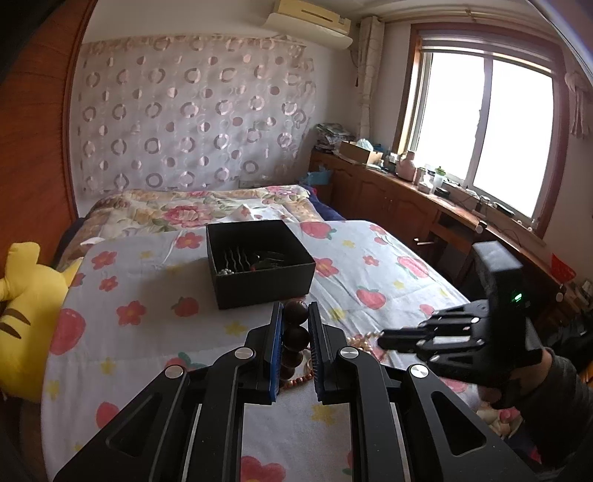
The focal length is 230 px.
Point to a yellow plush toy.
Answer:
[26, 297]

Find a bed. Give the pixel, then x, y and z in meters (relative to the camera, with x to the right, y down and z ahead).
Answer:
(192, 208), at (-0.561, -0.238, 1.131)

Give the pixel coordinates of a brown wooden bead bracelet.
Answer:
(295,335)

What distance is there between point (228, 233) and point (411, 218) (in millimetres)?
1382

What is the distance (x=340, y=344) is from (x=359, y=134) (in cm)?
234.1

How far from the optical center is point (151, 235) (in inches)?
14.99

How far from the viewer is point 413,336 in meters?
0.197

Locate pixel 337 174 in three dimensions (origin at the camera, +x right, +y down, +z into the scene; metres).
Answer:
(0.380, -0.718, 1.991)

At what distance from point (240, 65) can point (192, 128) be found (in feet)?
2.375

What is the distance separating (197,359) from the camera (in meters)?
0.204

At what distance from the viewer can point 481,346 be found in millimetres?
140

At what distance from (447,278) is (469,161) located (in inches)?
37.91

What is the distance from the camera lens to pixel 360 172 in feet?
5.738

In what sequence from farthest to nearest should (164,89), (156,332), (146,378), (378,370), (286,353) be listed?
(164,89) → (156,332) → (146,378) → (286,353) → (378,370)

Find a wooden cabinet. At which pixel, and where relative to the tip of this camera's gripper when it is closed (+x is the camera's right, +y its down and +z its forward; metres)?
(408, 208), offset (0.765, -0.335, 1.274)

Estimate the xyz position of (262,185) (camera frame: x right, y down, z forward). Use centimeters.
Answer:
(-33.9, -66.9, 222.3)

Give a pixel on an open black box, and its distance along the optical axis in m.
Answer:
[259,261], 0.329 m

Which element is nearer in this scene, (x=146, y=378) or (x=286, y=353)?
(x=286, y=353)

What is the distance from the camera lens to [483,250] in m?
0.150

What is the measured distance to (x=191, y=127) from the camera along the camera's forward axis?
1.614m

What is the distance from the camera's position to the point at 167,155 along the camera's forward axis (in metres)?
1.647

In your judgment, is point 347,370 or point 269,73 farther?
point 269,73
